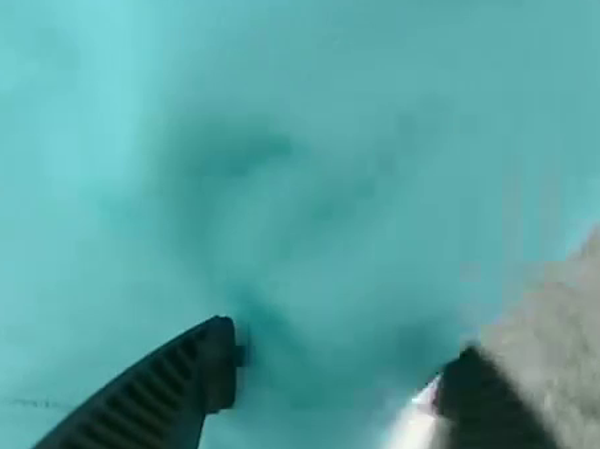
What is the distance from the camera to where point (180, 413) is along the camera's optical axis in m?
0.101

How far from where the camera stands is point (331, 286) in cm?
15.4

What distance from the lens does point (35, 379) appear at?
17.1 centimetres

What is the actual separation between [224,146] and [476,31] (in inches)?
3.08

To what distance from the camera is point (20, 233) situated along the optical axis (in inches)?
6.61

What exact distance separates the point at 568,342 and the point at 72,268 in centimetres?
17.5

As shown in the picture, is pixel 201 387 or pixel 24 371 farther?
pixel 24 371

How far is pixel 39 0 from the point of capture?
0.529ft

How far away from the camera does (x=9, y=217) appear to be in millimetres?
167

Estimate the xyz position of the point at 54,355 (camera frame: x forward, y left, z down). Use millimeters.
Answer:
(171, 71, 38)

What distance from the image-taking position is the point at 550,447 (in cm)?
9.0

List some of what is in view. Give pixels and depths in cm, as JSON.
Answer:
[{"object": "teal shirt", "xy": [244, 121], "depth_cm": 16.2}]

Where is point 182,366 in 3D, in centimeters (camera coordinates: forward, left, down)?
(11.4, 2.3, 2.7)

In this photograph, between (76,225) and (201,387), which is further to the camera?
(76,225)

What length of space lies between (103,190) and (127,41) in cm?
4.1

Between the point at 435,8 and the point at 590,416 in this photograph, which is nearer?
the point at 435,8

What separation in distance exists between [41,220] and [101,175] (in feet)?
0.072

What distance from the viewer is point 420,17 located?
0.170 m
